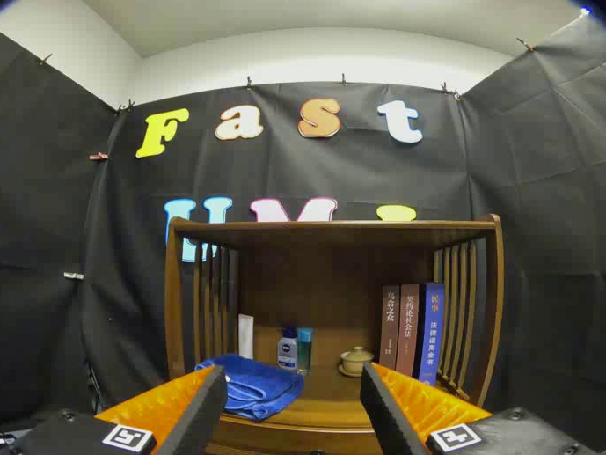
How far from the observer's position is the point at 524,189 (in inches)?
34.07

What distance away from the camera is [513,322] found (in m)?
0.774

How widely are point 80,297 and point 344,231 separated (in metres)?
1.292

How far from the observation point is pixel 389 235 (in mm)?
491

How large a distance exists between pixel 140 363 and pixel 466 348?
1.336m

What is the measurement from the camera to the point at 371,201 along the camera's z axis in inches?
46.79

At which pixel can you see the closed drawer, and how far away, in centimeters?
(299,444), 33.1 centimeters

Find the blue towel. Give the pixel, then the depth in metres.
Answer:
(255, 387), 0.418 metres

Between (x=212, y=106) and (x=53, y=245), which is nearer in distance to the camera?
(x=53, y=245)

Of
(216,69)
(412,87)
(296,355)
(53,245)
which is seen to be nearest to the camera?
(296,355)

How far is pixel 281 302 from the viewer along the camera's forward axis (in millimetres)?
744

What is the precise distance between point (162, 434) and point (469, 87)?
2046 mm

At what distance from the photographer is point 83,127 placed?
1.074 metres

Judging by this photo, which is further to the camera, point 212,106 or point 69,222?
point 212,106

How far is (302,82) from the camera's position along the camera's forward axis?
1453mm

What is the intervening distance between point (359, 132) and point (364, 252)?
0.831m

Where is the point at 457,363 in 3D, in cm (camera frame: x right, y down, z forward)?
(32.3, 31.1, 46.5)

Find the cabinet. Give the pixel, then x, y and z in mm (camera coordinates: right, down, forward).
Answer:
[334, 277], at (83, 149, 739)

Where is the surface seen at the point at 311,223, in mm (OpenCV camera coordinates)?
(13, -6, 431)

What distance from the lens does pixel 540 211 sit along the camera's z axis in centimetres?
77.3
